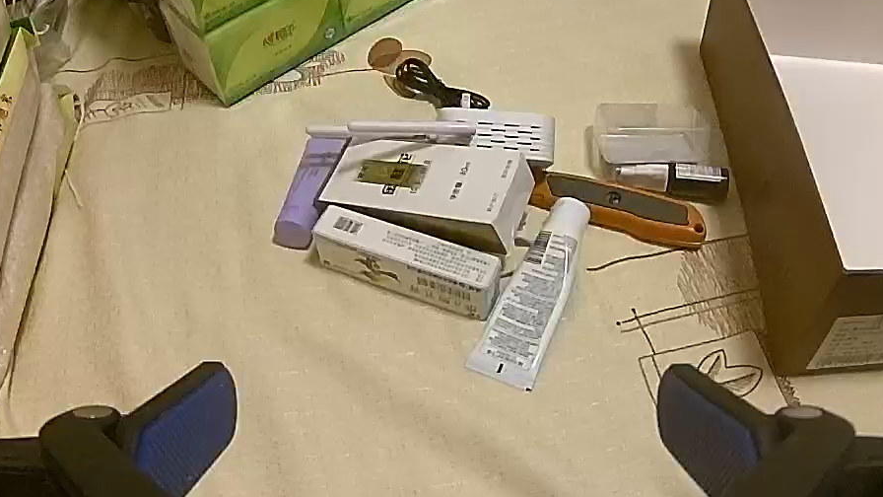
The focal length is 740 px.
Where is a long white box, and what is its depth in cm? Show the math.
Location: (405, 262)
Endpoints: (314, 233), (498, 292)
Size in the image = sqrt((498 - 314)**2 + (292 - 233)**2) = 193 px
Physical size ~ 13.0 cm
Depth = focal length * physical size / size in the image = 740 * 13.0 / 193 = 49.8 cm
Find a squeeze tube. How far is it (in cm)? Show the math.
Location: (530, 295)
Endpoints: (510, 279), (567, 302)
Size in the image = sqrt((567 - 510)**2 + (302 - 279)**2) = 61 px
Physical size ~ 4.1 cm
Depth = focal length * physical size / size in the image = 740 * 4.1 / 61 = 49.7 cm
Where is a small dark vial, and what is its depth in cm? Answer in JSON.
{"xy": [699, 179], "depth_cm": 53.0}
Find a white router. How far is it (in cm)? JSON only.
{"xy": [502, 137], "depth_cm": 51.8}
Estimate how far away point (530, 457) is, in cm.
41.8
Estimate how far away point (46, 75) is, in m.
0.661
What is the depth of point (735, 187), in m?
0.548
